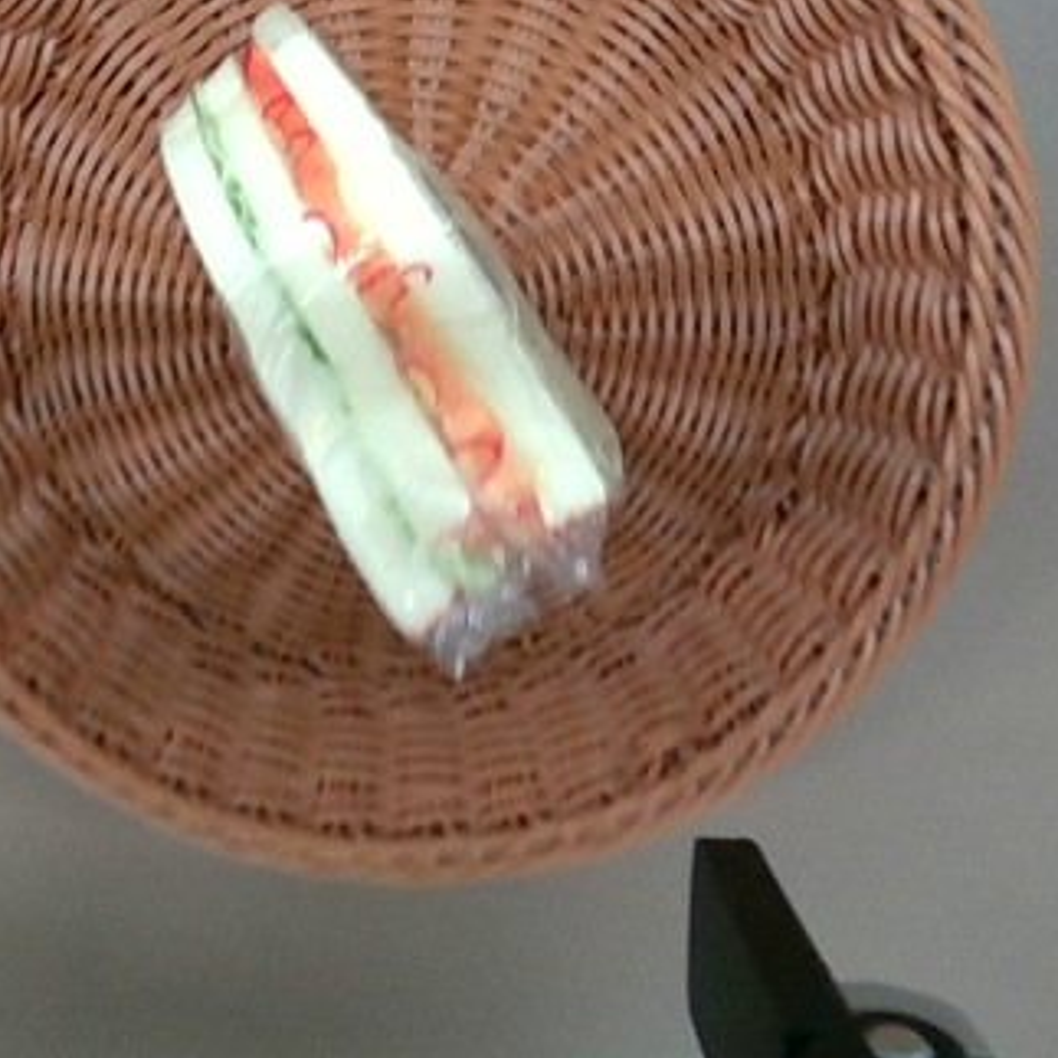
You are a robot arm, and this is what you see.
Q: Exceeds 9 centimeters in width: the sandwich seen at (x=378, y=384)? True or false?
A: false
